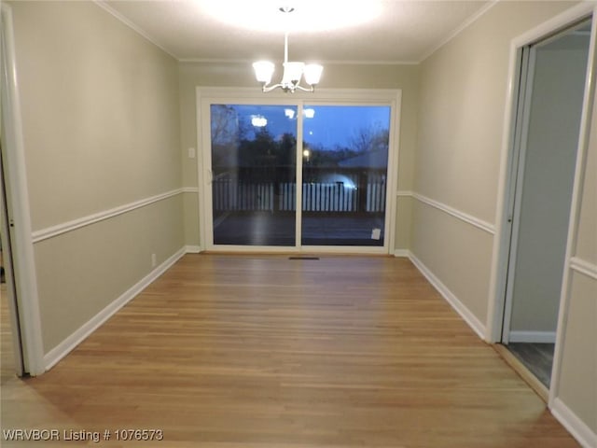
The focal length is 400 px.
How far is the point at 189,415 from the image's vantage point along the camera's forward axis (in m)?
2.06

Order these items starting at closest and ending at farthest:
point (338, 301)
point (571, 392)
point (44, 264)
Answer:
1. point (571, 392)
2. point (44, 264)
3. point (338, 301)

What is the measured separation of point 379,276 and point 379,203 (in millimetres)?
1312

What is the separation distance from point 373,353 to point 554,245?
4.88ft

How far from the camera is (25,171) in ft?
7.34

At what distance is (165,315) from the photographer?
3324mm

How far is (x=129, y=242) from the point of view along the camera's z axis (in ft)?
11.8

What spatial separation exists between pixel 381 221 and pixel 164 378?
3701mm

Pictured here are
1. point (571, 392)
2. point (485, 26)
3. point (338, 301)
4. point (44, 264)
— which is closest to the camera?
point (571, 392)

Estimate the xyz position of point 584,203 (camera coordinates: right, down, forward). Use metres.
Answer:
(1.33, -0.10, 1.88)

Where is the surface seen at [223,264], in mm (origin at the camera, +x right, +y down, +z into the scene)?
(-895, 484, 4828)

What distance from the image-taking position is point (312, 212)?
5477 mm

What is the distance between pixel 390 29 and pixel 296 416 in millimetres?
3195

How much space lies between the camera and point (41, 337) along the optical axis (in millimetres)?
2420

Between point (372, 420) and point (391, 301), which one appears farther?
point (391, 301)

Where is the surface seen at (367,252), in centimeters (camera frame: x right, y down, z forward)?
(93, 38, 543)

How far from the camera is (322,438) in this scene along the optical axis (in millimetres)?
1912

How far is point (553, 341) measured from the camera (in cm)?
295

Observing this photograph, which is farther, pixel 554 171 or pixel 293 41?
pixel 293 41

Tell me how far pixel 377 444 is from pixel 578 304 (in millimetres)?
1158

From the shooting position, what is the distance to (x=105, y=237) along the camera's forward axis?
10.4 feet

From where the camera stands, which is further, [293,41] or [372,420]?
[293,41]

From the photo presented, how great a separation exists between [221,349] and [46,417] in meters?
1.04
